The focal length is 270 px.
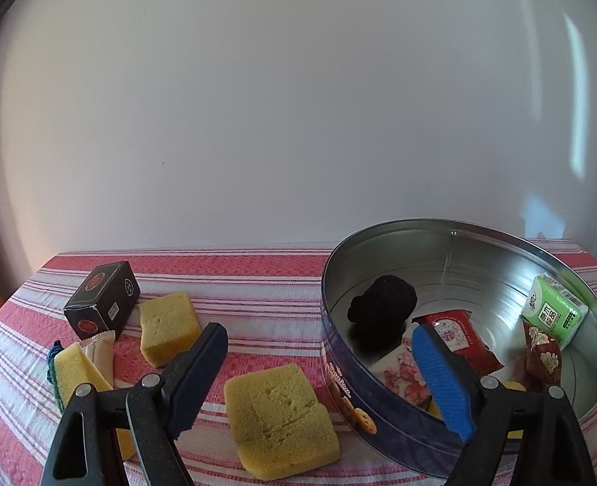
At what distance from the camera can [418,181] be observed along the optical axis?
0.34 meters

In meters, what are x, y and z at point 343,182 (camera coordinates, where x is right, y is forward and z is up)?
(0.060, 0.350, 0.082)

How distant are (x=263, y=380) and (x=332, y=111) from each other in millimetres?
306

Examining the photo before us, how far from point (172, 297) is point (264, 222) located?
0.607 ft

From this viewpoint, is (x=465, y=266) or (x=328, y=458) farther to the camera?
(x=465, y=266)

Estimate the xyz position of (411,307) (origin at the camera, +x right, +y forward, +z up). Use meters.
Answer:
(0.092, 0.196, -0.052)

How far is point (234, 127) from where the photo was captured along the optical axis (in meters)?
0.32

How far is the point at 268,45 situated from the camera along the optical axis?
0.27 metres

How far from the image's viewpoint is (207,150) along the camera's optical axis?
1.097 feet

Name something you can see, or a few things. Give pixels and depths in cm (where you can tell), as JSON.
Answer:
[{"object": "dark red packet", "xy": [542, 353]}, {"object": "green tissue pack", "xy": [555, 310]}, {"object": "round cookie tin", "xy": [466, 233], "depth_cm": 27.5}, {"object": "black box", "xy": [103, 304], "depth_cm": 19.9}, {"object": "pink floral packet", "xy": [402, 375], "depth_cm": 14.5}, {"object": "white sachet", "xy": [101, 351], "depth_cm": 17.0}]

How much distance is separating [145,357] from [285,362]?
0.12 metres

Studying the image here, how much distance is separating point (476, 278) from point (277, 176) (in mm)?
291

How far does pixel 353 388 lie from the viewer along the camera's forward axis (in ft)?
0.40

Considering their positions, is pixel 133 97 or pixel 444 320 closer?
pixel 444 320

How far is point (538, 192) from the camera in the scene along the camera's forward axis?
12.91 inches

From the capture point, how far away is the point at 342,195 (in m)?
0.36

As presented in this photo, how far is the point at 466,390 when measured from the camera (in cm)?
5.9

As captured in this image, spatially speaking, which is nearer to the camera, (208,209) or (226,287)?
(226,287)
